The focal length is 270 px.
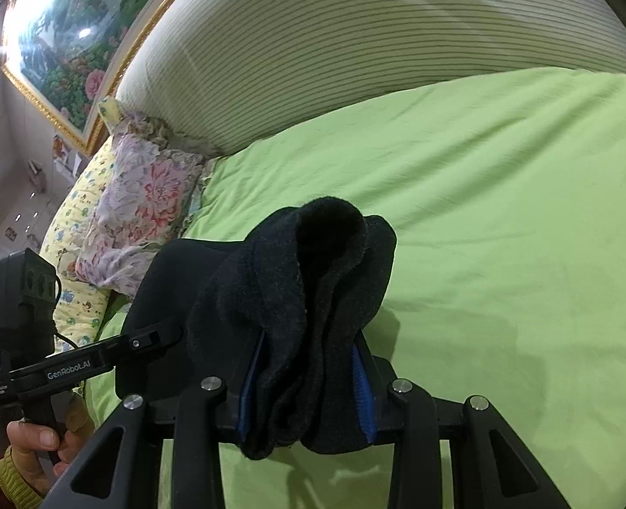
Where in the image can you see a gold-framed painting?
[66, 53]

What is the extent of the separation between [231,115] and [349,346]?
0.492m

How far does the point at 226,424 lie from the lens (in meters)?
0.060

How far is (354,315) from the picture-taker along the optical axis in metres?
0.112

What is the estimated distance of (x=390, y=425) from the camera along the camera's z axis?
6.2 cm

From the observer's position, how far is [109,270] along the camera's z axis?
17.27 inches

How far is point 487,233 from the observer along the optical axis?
7.90 inches

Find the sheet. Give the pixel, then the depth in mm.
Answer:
(502,239), 189 mm

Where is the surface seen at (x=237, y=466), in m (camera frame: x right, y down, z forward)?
(-0.078, 0.224, 0.205)

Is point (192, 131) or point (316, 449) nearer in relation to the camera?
point (316, 449)

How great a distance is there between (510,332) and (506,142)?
201mm

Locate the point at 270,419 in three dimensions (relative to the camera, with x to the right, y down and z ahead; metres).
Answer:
(-0.016, 0.062, 0.085)

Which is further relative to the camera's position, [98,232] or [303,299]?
[98,232]

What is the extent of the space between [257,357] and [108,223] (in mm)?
564

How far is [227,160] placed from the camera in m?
0.526

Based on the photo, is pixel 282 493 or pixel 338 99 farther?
pixel 338 99

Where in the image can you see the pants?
(308, 283)

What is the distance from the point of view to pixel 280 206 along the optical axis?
37.5 cm

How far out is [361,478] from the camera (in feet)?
0.492

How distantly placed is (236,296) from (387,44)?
1.202 feet
